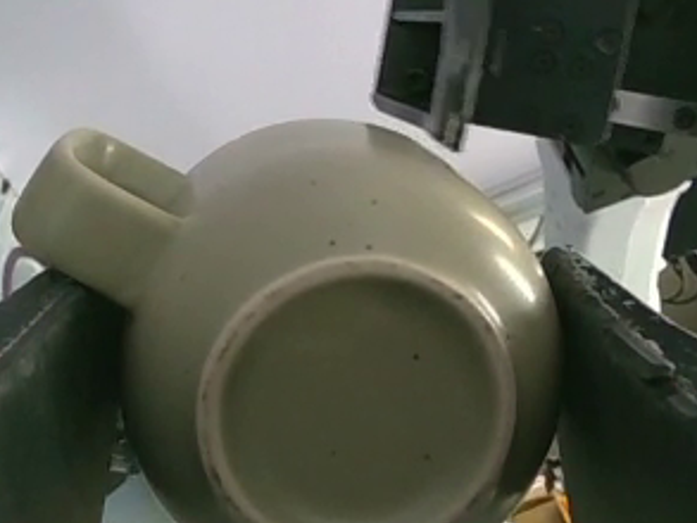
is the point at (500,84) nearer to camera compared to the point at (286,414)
No
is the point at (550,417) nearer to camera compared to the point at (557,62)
Yes
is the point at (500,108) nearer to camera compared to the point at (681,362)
No
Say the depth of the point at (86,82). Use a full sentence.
The range from the camera to the point at (86,82) is 0.725 metres.
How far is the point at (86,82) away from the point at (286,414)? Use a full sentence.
As the crow flies, the point at (86,82) to the point at (286,414) is 0.663 metres.
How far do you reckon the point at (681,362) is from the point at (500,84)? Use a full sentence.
A straight line from the point at (681,362) to the point at (500,84) would be 0.148 metres long.
